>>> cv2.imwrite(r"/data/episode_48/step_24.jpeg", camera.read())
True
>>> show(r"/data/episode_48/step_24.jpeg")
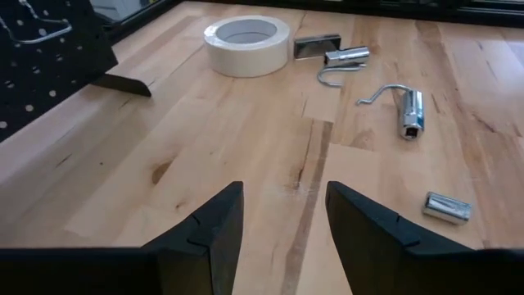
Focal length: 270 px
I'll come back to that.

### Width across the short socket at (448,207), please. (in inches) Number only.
0.6

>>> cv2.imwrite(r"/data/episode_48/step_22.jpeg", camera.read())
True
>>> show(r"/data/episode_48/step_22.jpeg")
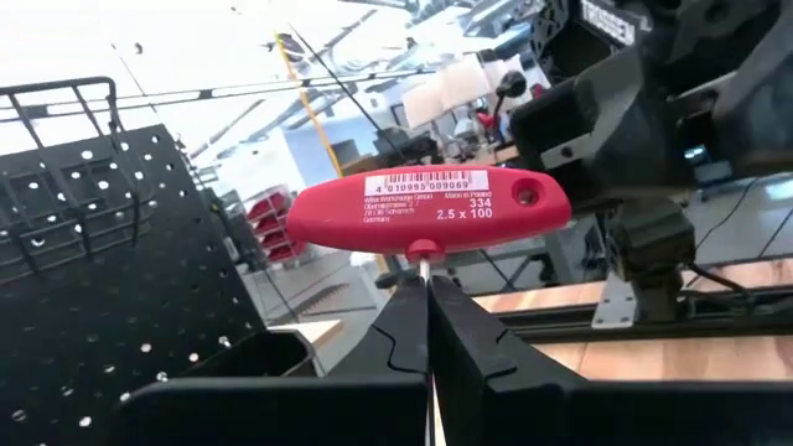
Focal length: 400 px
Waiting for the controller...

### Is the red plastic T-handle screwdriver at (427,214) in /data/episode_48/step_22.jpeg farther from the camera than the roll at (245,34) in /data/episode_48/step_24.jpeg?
No

